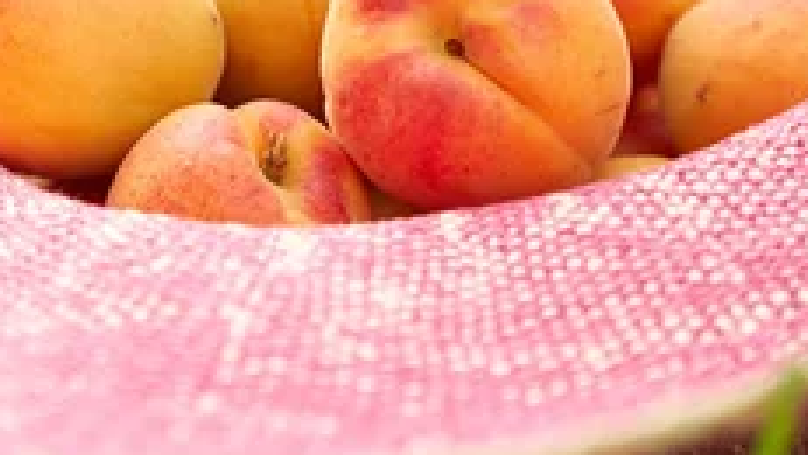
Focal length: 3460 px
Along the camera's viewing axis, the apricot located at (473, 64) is 21.3 in out.
